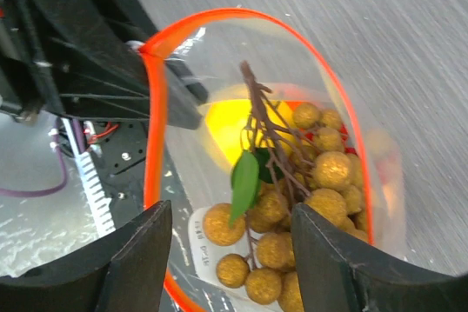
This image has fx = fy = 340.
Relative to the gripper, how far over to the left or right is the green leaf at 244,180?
Should be 7 millimeters to the right.
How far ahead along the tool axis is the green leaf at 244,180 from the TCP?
About 37 millimeters along the axis.
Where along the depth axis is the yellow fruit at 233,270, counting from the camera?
Somewhere near 200 millimeters.
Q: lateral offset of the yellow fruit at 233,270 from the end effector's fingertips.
1 millimeter to the right, more or less.
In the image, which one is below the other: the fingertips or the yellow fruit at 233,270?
The yellow fruit at 233,270 appears below the fingertips in the image.
